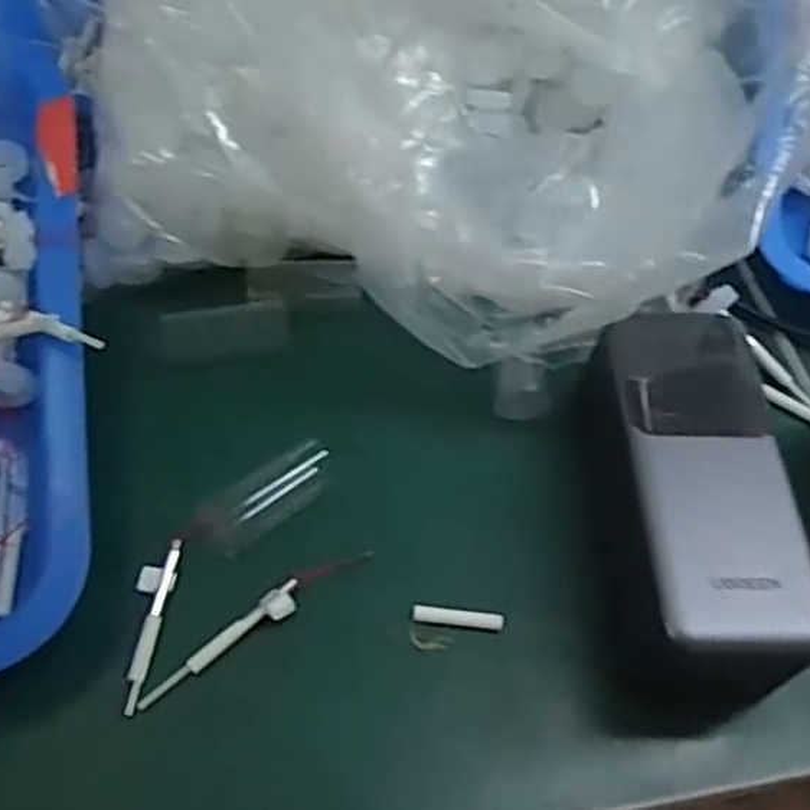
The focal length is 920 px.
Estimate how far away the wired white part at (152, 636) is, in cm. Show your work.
Opposite edges: (178, 538), (124, 716)
Real span ≈ 6.3 cm
Span in the image = sqrt((178 - 124)^2 + (716 - 538)^2) = 186 px
Distance = focal length * real span / span in the image = 920 * 6.3 / 186 = 31.2 cm
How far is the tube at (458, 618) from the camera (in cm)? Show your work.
Opposite edges: (411, 613), (504, 623)
Real span ≈ 3.2 cm
Span in the image = sqrt((504 - 411)^2 + (623 - 613)^2) = 94 px
Distance = focal length * real span / span in the image = 920 * 3.2 / 94 = 31.3 cm
